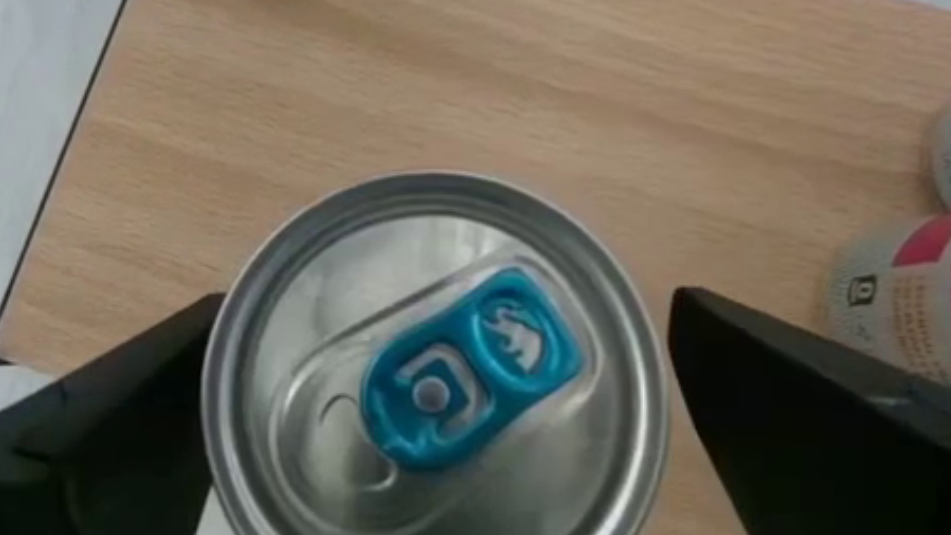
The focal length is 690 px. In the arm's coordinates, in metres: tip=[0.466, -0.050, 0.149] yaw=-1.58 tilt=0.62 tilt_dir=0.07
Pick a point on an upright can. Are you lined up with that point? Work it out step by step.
Upright can: pixel (434, 392)
Going straight down, the gripper lands at: (453, 330)
Error right in the image ≈ -0.004 m
Error up in the image ≈ -0.010 m
Image right, in the arm's axes = (cos(yaw), sin(yaw)) = (cos(-1.58), sin(-1.58)) = (-0.009, -1.000)
Image up, in the arm's axes = (-sin(yaw), cos(yaw)) = (1.000, -0.009)
Move = error right · image right + error up · image up = -0.004 · (-0.009, -1.000) + (-0.010) · (1.000, -0.009) = (-0.010, 0.004) m
New position = tip + move = (0.466, -0.050) + (-0.010, 0.004) = (0.456, -0.046) m
Distance to move = √((-0.010)² + 0.004²) = 0.011 m
Lined up (within 0.02 m)? 0.011 < 0.02, so yes
